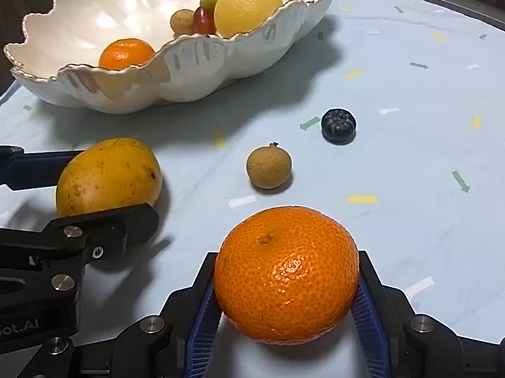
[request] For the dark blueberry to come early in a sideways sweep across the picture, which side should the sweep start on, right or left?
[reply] right
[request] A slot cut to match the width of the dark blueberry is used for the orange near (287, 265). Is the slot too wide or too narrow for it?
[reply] too narrow
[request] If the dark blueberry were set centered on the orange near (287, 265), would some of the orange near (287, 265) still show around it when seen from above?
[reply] yes
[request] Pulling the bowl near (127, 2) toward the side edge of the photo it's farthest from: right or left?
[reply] right
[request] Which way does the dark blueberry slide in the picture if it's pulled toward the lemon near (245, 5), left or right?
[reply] left
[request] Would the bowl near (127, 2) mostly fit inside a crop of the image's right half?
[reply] no
